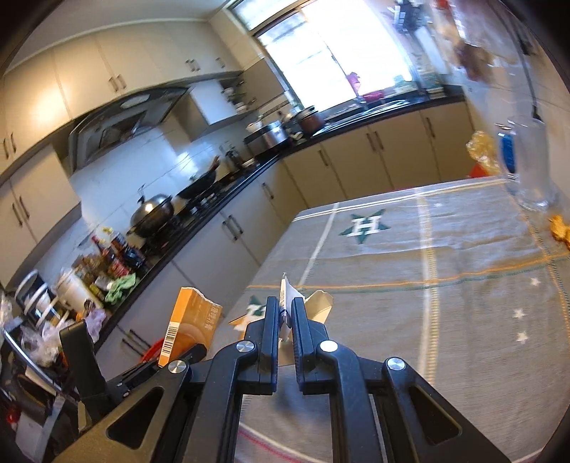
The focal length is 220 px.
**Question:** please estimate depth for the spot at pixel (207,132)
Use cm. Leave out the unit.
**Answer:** 162

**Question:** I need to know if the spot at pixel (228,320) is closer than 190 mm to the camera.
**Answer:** No

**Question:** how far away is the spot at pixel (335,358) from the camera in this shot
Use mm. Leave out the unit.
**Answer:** 71

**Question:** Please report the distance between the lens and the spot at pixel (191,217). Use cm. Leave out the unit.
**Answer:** 115

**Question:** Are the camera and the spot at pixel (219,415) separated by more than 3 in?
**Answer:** No

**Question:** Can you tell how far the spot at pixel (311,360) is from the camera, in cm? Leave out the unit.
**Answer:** 7

